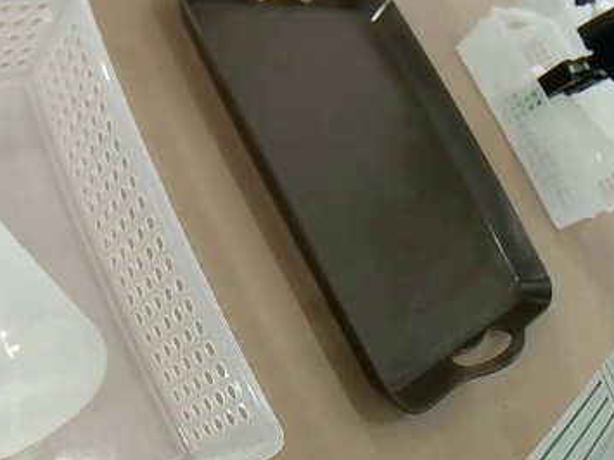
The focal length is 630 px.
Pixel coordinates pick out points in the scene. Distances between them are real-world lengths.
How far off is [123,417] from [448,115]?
17.87 inches

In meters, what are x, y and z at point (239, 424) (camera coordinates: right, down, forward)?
(-0.035, 0.096, 0.302)

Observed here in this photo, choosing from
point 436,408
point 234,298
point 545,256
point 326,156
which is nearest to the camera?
point 234,298

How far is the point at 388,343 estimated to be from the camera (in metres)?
0.47

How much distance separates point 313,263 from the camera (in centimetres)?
44.2

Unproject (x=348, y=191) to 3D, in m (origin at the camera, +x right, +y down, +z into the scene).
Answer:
(0.034, -0.032, 0.516)

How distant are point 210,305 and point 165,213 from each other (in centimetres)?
5.1

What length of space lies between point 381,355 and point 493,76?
429 millimetres

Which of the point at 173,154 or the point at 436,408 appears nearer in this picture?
the point at 173,154

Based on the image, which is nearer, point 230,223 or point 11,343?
point 11,343

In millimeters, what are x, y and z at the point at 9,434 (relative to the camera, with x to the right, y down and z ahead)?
(-133, 84, 243)

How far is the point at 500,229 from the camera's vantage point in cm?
62.6

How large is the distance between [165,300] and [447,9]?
0.64 metres

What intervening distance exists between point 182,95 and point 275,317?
0.580ft

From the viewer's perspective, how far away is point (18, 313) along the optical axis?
24.3 centimetres

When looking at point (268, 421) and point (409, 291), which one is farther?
point (409, 291)

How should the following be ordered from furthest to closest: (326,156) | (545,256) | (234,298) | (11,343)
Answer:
1. (545,256)
2. (326,156)
3. (234,298)
4. (11,343)

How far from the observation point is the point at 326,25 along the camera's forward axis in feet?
1.98

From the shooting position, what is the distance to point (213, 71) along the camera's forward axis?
46.1cm

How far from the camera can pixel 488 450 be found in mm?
489

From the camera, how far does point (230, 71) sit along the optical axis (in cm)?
49.2

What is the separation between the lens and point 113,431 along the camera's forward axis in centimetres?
31.7

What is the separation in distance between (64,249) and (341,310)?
0.627 ft
